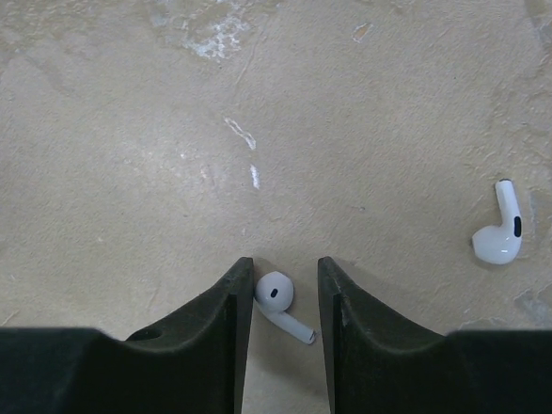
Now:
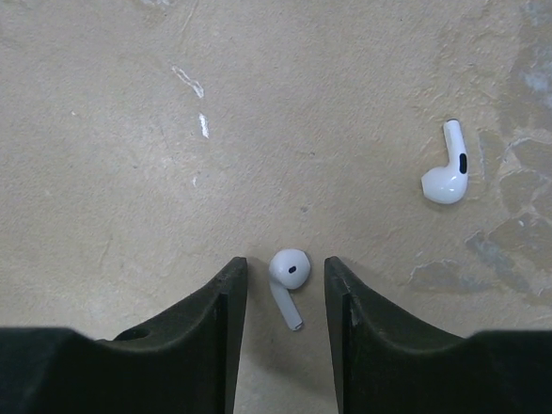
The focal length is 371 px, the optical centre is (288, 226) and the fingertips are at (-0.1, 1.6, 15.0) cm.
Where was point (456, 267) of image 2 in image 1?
[504, 325]
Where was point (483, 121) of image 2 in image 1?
[535, 180]
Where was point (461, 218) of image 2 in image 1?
[510, 276]
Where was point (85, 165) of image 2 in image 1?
[136, 212]
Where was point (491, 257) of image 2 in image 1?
[539, 316]
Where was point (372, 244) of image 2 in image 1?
[420, 299]
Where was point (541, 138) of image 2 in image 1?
out of view
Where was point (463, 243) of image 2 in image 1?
[511, 301]
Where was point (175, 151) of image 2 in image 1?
[225, 201]
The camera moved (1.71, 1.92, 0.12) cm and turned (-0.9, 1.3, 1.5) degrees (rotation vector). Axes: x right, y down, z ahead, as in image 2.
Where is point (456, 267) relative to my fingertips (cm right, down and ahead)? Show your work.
Match in image 1: (504, 325)
Lens distortion: small
Corrected for the turn = (504, 325) rotated by (0.9, -1.3, -1.5) degrees = (494, 312)
Disparity in y = 312 - 267 = 45 px
Pixels from centre = 312 - 226 = 86 px
Depth = (focal length * move down - pixels from centre * move ahead) / disparity = (371 * 1.92 - 86 * 0.12) / 45 = (712.32 - 10.32) / 45 = 702 / 45 = 15.6 cm
Right of the camera = (x - centre x) * depth / focal length = (456 - 288) * 15.6 / 371 = 7.1 cm
Down from the camera = (y - centre y) * depth / focal length = (267 - 226) * 15.6 / 371 = 1.7 cm
From the fingertips = (right, down, depth) - fingertips = (7.1, 1.7, 15.6) - (-0.1, 1.6, 15.0) = (7.2, 0.1, 0.6) cm
Between the fingers? no
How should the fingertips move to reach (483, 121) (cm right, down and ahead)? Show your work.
Match in image 1: (535, 180)
Lens distortion: small
Corrected for the turn = (535, 180) rotated by (0.9, -1.3, -1.5) degrees = (522, 169)
Disparity in y = 169 - 121 = 48 px
Pixels from centre = 169 - 226 = -57 px
Depth = (focal length * move down - pixels from centre * move ahead) / disparity = (371 * 1.92 - (-57) * 0.12) / 48 = (712.32 - (-6.84)) / 48 = 719.16 / 48 = 15.0 cm
Right of the camera = (x - centre x) * depth / focal length = (483 - 288) * 15.0 / 371 = 7.9 cm
Down from the camera = (y - centre y) * depth / focal length = (121 - 226) * 15.0 / 371 = -4.2 cm
From the fingertips = (right, down, depth) - fingertips = (7.9, -4.2, 15.0) - (-0.1, 1.6, 15.0) = (8.0, -5.8, 0.0) cm
Between the fingers? no
